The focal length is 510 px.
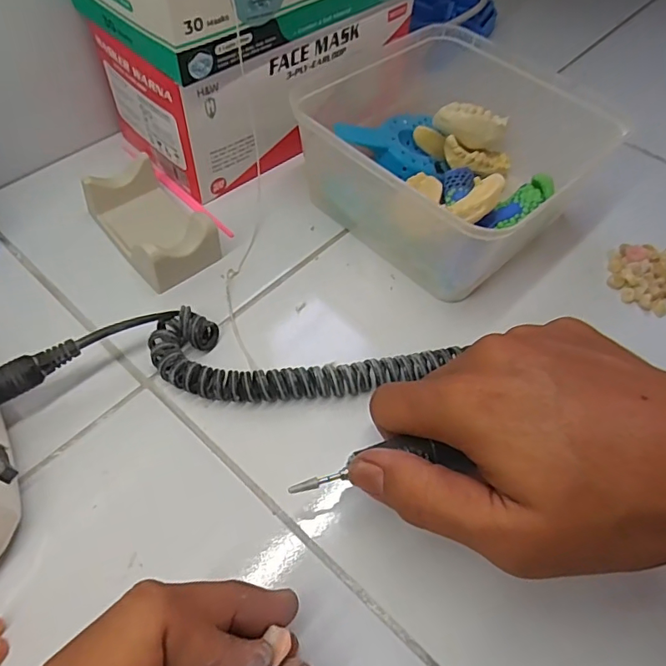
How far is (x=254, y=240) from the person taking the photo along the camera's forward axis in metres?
0.330

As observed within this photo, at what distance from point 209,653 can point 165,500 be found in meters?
0.097

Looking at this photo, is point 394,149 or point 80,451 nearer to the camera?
point 80,451

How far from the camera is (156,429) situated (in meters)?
0.257

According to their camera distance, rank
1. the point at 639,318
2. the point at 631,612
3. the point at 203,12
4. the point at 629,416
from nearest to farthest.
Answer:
the point at 629,416 → the point at 631,612 → the point at 203,12 → the point at 639,318

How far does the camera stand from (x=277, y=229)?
337mm

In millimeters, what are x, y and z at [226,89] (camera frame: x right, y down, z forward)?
(-63, -143, 298)

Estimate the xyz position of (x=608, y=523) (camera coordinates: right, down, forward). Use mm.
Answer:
(89, 62, 164)

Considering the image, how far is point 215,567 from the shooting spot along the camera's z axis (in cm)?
22.4

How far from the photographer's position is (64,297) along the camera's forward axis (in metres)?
0.299

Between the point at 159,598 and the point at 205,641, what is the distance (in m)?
0.020

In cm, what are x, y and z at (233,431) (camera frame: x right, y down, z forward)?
(-5.1, 5.1, 26.0)

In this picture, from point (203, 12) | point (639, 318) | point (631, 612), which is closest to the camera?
point (631, 612)

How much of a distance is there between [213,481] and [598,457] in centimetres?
16.8

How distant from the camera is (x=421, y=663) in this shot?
0.678 feet

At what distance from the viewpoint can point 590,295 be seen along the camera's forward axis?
12.87 inches

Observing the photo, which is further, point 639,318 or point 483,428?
point 639,318

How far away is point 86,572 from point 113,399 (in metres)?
0.084

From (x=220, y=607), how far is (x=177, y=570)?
0.053m

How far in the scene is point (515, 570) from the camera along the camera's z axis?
17.8cm

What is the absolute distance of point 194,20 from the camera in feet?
0.827

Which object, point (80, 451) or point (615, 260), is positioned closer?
point (80, 451)

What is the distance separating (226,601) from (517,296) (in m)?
0.243
